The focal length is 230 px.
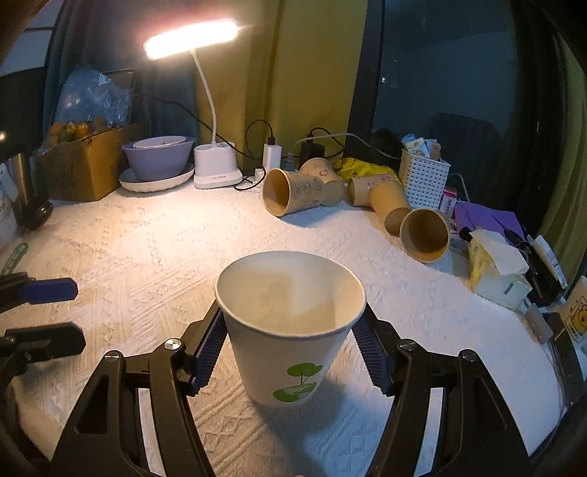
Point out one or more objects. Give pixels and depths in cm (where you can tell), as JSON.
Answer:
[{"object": "tissue pack", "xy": [495, 268]}, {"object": "white basket", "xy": [422, 180], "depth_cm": 40.9}, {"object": "cardboard box", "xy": [88, 165]}, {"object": "desk lamp", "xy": [217, 165], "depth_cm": 44.8}, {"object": "plate", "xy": [157, 185], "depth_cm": 37.1}, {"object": "white paper cup", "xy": [290, 330]}]

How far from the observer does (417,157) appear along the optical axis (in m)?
0.390

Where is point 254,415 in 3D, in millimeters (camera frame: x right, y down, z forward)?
(-23, 113, 113)

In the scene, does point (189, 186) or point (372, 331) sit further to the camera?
point (189, 186)

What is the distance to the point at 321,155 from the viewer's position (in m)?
0.448

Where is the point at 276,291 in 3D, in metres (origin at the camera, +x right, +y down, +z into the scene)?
(-0.008, 0.030, 0.130)

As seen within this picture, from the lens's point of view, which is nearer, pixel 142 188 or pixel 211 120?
pixel 142 188

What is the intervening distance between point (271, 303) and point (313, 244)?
17.1 cm

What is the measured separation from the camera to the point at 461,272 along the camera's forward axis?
0.254 m

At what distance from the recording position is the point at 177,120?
43.5cm

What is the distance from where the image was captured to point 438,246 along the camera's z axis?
0.865 feet

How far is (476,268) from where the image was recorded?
0.740 feet

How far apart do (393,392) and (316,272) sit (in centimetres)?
8.0

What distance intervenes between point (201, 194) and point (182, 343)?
36.8 centimetres

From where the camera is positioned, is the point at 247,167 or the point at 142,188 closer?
the point at 142,188

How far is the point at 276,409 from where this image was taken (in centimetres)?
11.8

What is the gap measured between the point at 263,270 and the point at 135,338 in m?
0.132

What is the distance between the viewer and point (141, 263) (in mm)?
219
